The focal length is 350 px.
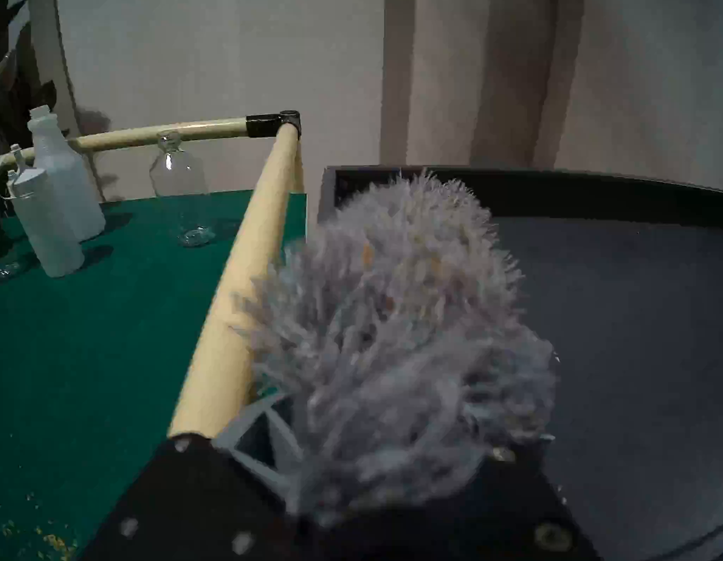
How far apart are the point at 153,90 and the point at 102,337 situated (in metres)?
1.413

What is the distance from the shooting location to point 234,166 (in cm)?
146.8

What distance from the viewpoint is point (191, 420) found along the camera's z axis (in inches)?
3.84

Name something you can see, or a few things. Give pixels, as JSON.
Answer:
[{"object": "duster", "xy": [394, 326]}]

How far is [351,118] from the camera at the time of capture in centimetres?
128.0

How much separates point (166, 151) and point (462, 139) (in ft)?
4.884

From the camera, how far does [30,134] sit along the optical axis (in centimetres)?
102.6

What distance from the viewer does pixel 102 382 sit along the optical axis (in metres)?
0.244

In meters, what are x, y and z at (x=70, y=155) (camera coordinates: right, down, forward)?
(-0.384, -0.168, 0.385)

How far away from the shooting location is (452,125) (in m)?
1.533

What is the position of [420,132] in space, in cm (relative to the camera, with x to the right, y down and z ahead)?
(27.0, -66.6, 153.3)

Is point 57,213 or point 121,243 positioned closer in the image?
point 57,213

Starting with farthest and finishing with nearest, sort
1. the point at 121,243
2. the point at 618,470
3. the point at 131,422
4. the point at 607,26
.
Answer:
the point at 607,26, the point at 121,243, the point at 131,422, the point at 618,470

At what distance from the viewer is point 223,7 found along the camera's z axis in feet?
3.674

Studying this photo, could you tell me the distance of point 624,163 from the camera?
1.511 m

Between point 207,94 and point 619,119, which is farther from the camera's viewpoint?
point 619,119

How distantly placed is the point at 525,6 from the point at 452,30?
34.6 centimetres

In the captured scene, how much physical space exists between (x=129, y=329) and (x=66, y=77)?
1585mm
